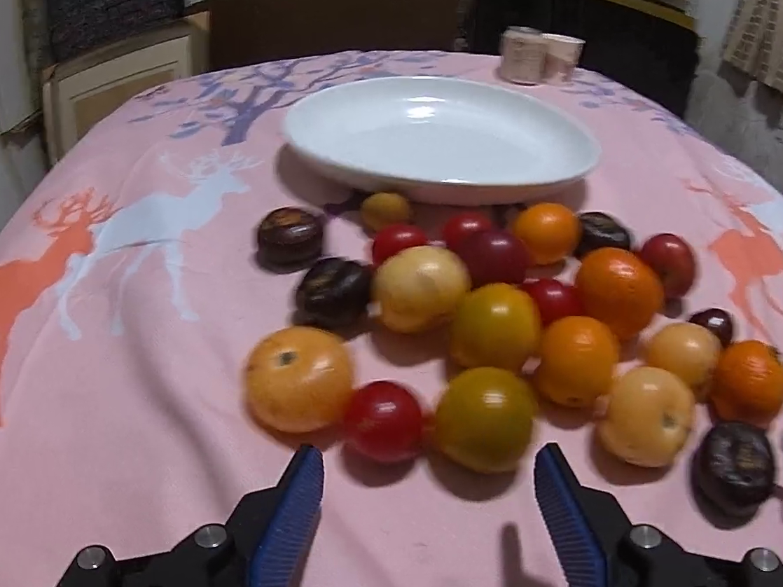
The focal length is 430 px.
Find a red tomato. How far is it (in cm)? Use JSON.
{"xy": [382, 423], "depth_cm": 13.9}
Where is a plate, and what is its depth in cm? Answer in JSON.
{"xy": [428, 139], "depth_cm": 34.8}
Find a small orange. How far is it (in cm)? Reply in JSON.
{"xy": [549, 230], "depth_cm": 22.7}
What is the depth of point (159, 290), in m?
0.191
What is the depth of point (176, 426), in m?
0.148
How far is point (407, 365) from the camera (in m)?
0.187
